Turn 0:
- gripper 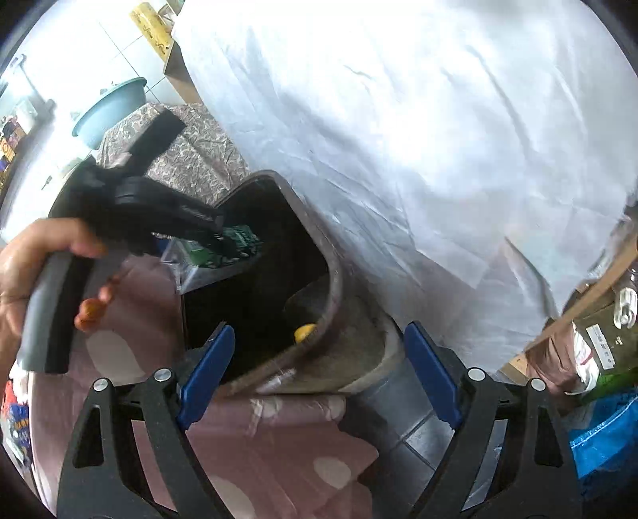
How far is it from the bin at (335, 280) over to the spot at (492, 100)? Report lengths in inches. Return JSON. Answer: {"value_in": 6.6}
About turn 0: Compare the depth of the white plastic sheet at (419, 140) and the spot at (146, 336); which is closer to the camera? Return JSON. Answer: {"value": "white plastic sheet at (419, 140)"}
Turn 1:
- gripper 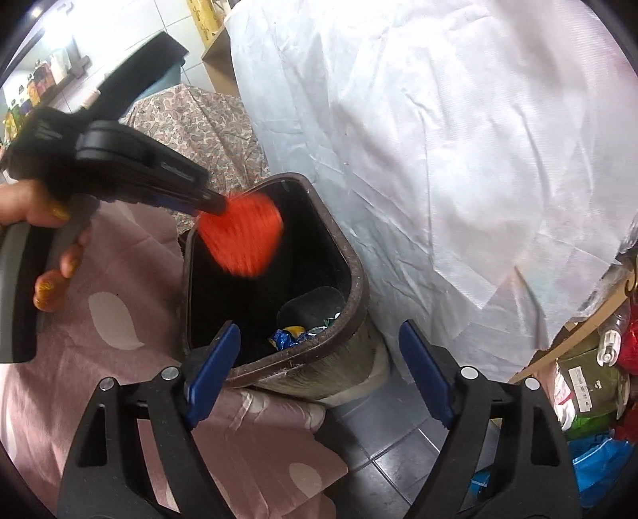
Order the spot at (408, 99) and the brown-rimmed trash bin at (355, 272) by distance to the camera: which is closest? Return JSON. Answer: {"value": "spot at (408, 99)"}
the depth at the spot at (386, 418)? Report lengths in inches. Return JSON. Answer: {"value_in": 21.5}
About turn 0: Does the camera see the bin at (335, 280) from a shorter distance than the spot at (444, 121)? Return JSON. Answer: {"value": false}
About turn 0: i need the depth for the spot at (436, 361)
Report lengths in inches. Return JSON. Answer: {"value_in": 3.1}
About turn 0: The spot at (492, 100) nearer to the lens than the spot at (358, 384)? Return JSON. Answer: {"value": true}
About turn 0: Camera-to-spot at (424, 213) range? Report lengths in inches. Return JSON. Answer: {"value_in": 6.0}
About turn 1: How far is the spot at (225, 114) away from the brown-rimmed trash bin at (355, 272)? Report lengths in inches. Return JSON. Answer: {"value_in": 29.9}
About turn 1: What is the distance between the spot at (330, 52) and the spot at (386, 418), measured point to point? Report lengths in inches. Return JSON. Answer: {"value_in": 29.9}
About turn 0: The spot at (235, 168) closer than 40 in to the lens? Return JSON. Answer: {"value": true}
